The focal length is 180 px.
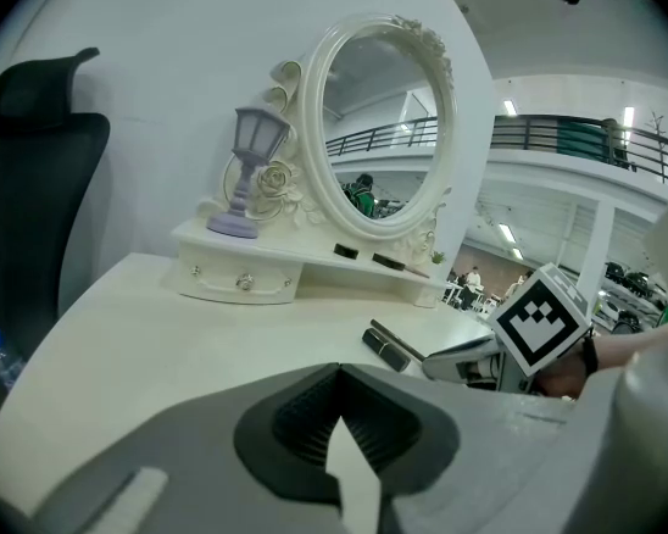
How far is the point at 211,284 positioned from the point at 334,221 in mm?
279

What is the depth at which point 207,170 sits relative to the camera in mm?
304

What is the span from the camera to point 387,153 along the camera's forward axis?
13.000ft

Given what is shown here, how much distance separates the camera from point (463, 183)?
2.120 ft

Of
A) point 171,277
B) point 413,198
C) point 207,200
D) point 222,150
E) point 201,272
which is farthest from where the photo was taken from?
point 413,198

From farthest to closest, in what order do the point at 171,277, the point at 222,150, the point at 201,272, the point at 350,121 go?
1. the point at 350,121
2. the point at 222,150
3. the point at 171,277
4. the point at 201,272

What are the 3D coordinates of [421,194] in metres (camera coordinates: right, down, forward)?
(0.288, -0.242, 0.555)

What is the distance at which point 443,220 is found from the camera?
61.9cm

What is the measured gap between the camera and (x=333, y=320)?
294 mm

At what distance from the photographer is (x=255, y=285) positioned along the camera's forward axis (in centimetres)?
24.2

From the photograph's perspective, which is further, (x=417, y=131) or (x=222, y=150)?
(x=417, y=131)

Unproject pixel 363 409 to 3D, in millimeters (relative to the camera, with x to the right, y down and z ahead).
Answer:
(15, 72, 78)

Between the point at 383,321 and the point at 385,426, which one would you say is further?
the point at 383,321

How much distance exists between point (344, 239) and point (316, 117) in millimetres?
268

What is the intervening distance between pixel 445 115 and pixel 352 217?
1.739 ft

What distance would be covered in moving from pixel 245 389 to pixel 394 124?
17.766 feet

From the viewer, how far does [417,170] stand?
135.20 inches

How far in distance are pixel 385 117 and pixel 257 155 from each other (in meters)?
5.309

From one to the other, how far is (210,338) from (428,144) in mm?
4864

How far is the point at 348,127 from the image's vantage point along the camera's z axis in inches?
178.67

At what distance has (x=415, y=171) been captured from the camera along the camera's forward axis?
3.489 metres

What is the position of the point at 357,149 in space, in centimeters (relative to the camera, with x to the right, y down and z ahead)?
(64.7, -326.0, 458.0)

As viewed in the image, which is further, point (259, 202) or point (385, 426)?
point (259, 202)
